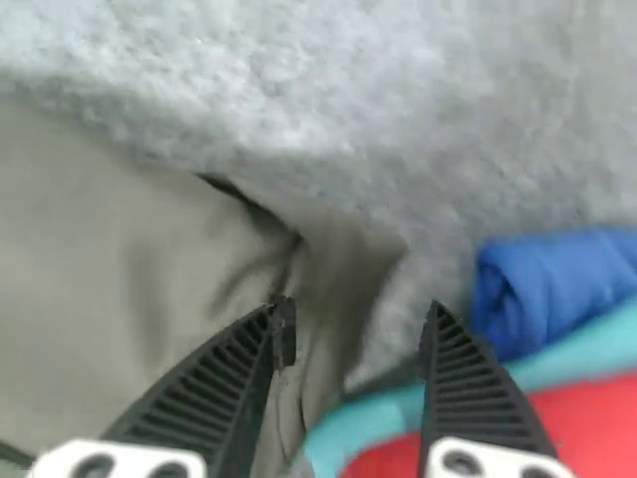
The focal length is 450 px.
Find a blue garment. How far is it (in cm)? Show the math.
Pixel: (557, 284)
Edges: (548, 233), (559, 337)
Size in the image = sqrt((559 - 548)^2 + (337 - 233)^2) = 105 px
True size ≈ 3.1 cm
Depth = focal length * true size / size in the image = 450 * 3.1 / 105 = 13.3 cm
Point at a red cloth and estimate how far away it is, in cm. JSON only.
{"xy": [577, 429], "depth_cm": 10.3}
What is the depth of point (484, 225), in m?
0.152
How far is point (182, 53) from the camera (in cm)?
13.2
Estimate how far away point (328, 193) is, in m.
0.146
